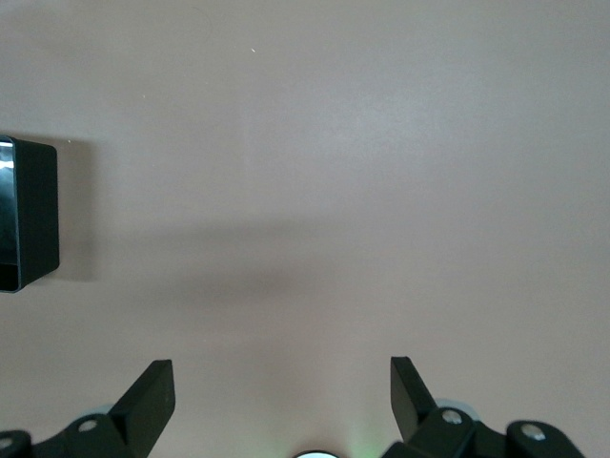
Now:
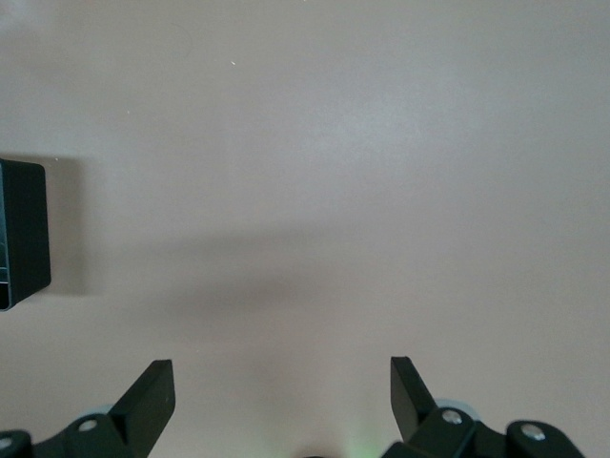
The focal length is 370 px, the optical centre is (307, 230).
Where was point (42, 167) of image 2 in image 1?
[54, 149]
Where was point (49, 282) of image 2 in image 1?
[57, 266]
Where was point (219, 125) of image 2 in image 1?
[236, 113]
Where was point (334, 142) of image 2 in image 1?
[351, 136]
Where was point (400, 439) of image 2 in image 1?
on the gripper
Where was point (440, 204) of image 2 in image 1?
[457, 203]
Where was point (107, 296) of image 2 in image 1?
[115, 282]
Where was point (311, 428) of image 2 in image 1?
[314, 423]
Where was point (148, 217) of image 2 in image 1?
[159, 204]
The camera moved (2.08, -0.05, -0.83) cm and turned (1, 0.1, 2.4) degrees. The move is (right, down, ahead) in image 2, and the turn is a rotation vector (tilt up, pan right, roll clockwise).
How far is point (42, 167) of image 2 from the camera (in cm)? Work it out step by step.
Same point in image 1: (54, 149)
Lens distortion: small
Corrected for the turn = (54, 149) rotated by (-1, -0.1, -2.4) degrees = (51, 166)
Disparity in x = 51 - 42 = 9 px, too small to triangulate
Estimated depth ≈ 63.6 cm
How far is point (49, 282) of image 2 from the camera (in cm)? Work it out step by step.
Same point in image 1: (57, 266)
Lens distortion: small
Corrected for the turn = (57, 266) rotated by (-1, -0.1, -2.4) degrees = (57, 283)
Disparity in x = 57 - 49 = 8 px, too small to triangulate
Estimated depth ≈ 66.6 cm
